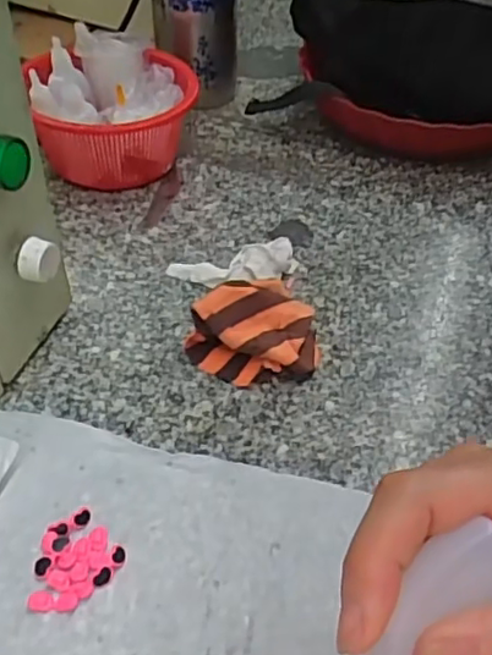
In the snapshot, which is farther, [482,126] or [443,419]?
[482,126]

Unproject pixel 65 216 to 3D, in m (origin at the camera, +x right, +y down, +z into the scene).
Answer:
(-0.146, -0.089, 0.600)

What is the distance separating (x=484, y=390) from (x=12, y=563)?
0.31m

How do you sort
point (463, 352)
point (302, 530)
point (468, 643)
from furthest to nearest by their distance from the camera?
1. point (463, 352)
2. point (302, 530)
3. point (468, 643)

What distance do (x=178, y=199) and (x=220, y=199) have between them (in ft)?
0.12

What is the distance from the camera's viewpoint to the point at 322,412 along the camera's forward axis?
45.5 cm

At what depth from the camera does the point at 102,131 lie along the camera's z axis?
22.08 inches

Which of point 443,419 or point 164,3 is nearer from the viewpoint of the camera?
point 443,419

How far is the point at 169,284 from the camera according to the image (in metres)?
0.54

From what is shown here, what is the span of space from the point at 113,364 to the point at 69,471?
0.291 feet

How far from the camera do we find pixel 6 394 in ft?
1.50

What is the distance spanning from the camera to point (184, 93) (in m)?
0.61

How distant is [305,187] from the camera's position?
642 mm

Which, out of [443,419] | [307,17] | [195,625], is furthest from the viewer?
[307,17]

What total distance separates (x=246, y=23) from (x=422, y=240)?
45.1 centimetres

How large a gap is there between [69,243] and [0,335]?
0.491ft

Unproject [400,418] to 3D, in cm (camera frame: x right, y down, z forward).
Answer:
(10.0, 5.9, 45.4)

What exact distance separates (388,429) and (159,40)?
468mm

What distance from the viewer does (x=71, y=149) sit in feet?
1.90

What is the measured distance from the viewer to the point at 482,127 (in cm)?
63.7

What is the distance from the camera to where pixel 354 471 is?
42.3 cm

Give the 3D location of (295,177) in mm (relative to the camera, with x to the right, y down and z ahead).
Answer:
(46, -135, 652)

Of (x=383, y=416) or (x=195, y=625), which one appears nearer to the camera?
(x=195, y=625)
